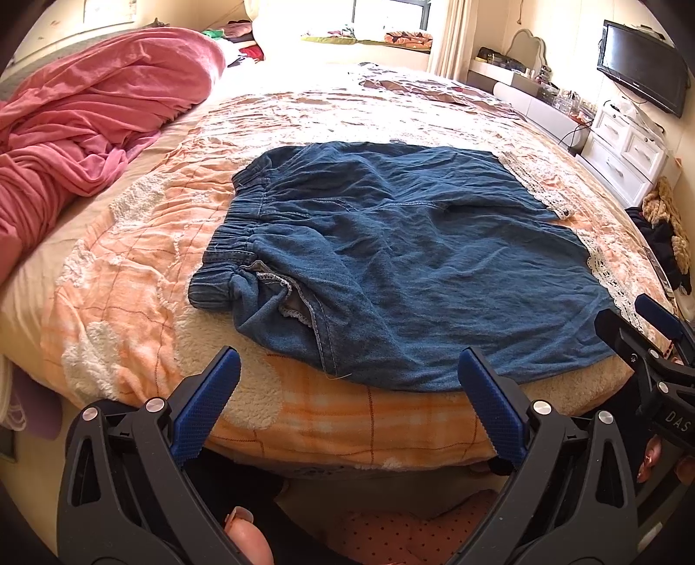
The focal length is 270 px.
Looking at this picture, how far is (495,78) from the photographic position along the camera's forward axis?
5.443 feet

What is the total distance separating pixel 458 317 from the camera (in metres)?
0.189

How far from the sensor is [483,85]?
1.916 meters

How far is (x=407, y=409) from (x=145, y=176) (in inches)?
17.96

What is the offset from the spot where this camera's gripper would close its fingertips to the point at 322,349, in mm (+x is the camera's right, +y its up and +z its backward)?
(-13, -7, -19)

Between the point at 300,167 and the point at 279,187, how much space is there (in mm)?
37

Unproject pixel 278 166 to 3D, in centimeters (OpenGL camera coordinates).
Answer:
(-8.7, 14.1, -31.2)

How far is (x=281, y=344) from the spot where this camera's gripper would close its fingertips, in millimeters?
44

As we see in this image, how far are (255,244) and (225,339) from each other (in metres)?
0.072

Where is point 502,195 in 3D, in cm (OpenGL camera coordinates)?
(20.4, 10.7, -29.7)

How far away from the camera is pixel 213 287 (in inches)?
6.43

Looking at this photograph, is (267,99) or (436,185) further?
(267,99)

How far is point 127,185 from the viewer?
337 millimetres

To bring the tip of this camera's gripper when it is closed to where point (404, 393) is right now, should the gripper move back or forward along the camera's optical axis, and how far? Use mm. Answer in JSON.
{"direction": "forward", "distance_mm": 33}

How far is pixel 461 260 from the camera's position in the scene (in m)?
0.228

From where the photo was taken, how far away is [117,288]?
0.594 feet

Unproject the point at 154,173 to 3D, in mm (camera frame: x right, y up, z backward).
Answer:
(-309, 167, -325)

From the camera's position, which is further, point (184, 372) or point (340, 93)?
point (340, 93)

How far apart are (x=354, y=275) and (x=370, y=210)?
8.0cm

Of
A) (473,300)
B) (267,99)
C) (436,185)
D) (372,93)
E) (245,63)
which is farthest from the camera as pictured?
(245,63)

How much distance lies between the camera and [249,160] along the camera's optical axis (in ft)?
1.134

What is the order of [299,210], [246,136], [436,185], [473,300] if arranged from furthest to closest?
[246,136]
[436,185]
[299,210]
[473,300]

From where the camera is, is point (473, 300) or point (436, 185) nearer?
point (473, 300)

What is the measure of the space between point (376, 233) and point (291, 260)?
0.082 metres

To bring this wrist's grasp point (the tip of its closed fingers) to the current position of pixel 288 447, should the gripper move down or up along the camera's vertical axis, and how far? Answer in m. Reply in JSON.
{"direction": "down", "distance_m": 0.079}

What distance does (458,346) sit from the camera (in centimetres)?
17.4

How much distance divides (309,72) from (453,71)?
1993mm
